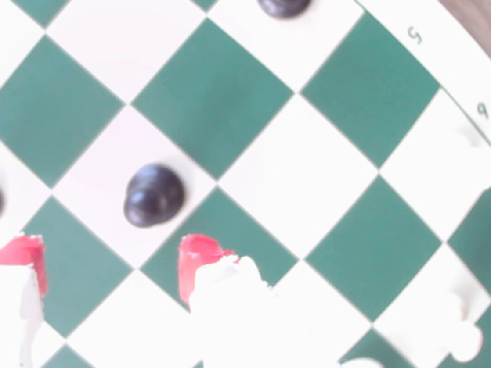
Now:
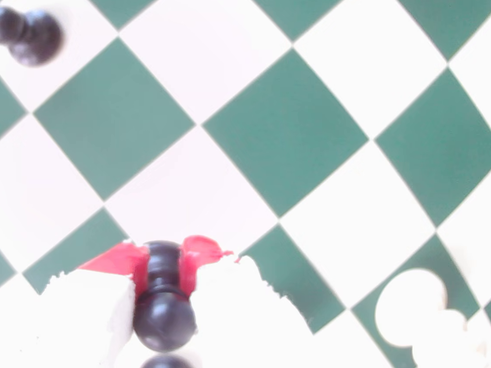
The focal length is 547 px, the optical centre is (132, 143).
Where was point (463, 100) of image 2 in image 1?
[397, 203]
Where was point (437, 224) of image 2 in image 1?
[372, 319]
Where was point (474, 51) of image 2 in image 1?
[409, 151]
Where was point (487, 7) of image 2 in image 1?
[423, 97]
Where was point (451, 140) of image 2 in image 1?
[385, 243]
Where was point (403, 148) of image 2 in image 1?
[335, 261]
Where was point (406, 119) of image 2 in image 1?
[336, 234]
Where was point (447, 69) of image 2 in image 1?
[378, 176]
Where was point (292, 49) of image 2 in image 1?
[216, 187]
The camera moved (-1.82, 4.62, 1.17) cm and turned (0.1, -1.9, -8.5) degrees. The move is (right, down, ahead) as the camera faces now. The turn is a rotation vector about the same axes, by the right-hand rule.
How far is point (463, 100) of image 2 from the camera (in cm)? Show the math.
Match in image 1: (397, 203)
Lens distortion: too large to triangulate
Estimated depth: about 14.1 cm
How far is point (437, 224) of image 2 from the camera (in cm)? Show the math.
Match in image 1: (372, 319)
Lens distortion: too large to triangulate
Estimated depth: about 14.3 cm
